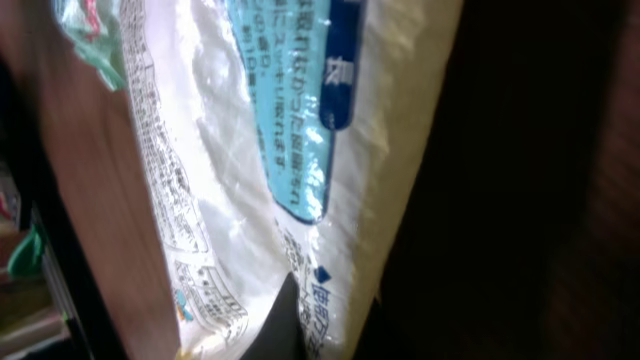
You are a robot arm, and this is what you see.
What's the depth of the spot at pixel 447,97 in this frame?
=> 86 millimetres
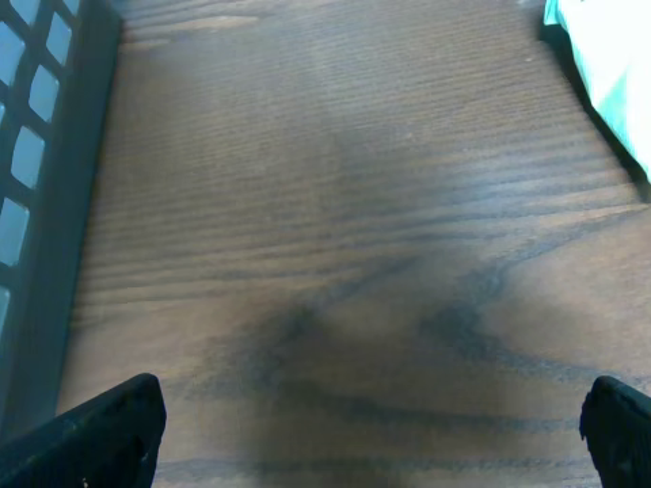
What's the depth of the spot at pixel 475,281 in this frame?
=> 185 millimetres
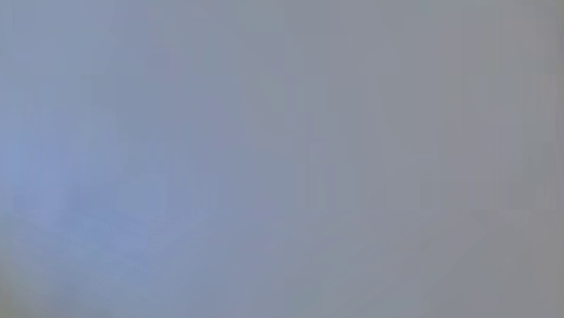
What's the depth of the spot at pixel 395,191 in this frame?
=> 259 millimetres
